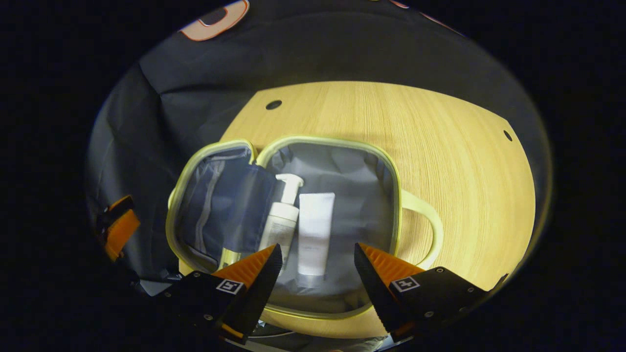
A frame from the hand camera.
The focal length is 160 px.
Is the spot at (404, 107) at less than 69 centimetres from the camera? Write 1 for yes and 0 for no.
1

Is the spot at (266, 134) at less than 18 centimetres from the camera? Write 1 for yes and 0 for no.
0

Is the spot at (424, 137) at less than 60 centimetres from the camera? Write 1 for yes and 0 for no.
1

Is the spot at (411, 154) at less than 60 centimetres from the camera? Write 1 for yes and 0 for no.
1

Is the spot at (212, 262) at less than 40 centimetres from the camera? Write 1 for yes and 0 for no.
1

